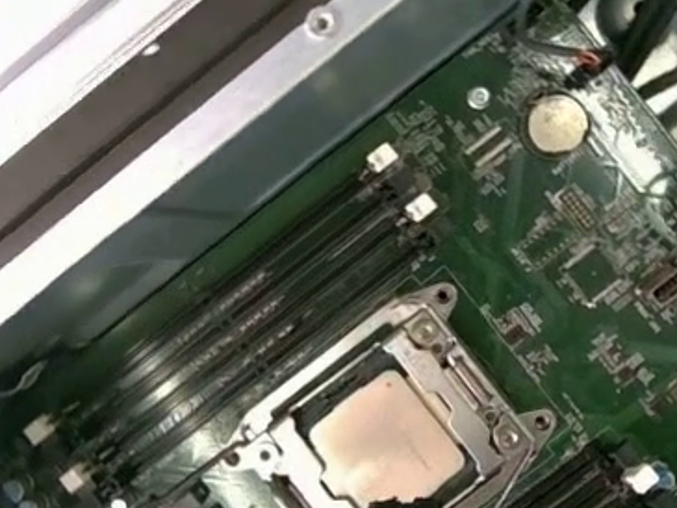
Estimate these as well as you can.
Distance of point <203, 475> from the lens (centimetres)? 26.3
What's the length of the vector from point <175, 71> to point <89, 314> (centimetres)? 16.0
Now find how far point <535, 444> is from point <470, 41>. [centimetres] 14.1
